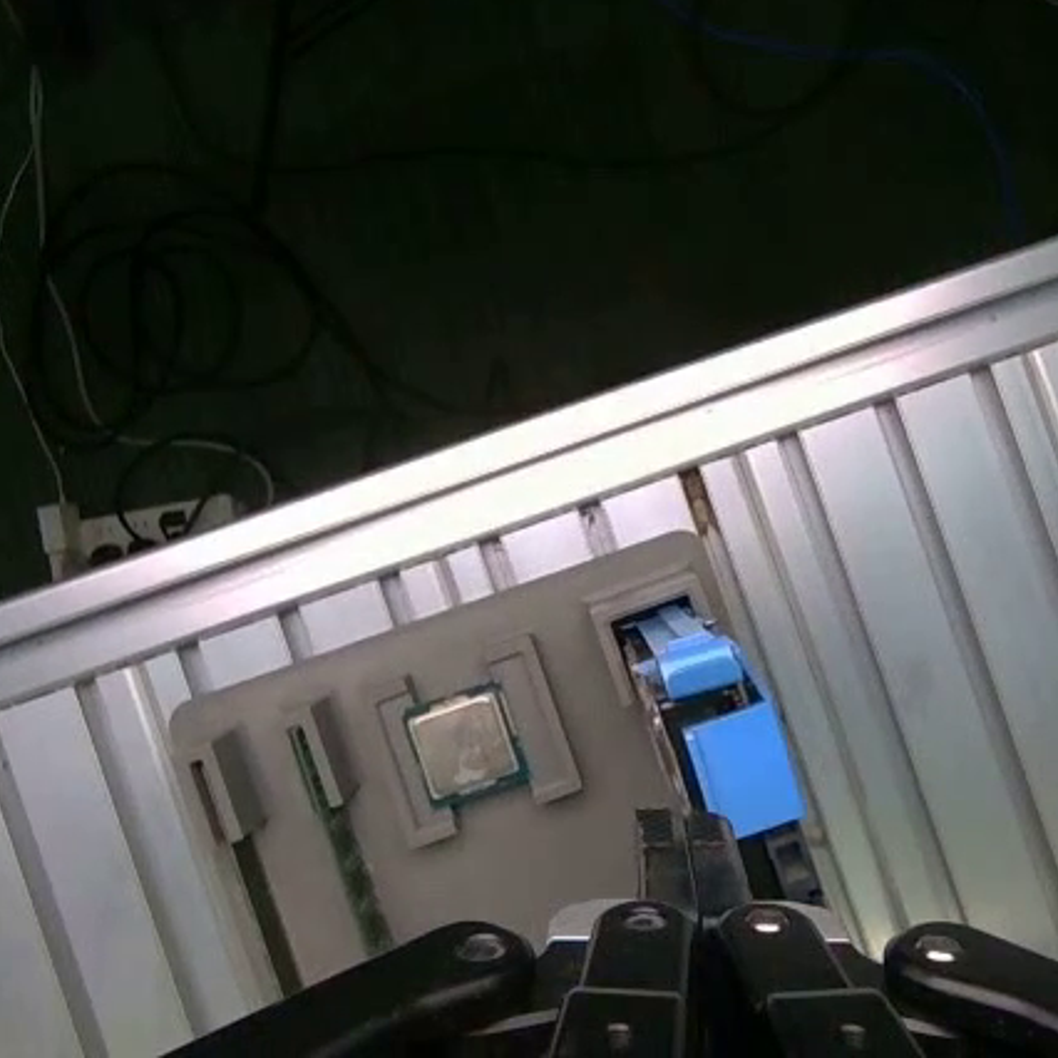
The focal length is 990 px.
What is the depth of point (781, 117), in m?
1.22
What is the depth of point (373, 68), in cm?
120.2
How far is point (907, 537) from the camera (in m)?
0.38
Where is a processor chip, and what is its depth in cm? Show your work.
Location: (465, 748)
Opposite edges: (449, 698), (480, 793)
Size in pixels = sqrt((480 - 449)^2 + (793 - 698)^2) = 100 px
True size: about 3.5 cm
Depth = focal length * true size / size in pixels = 990 * 3.5 / 100 = 34.6 cm
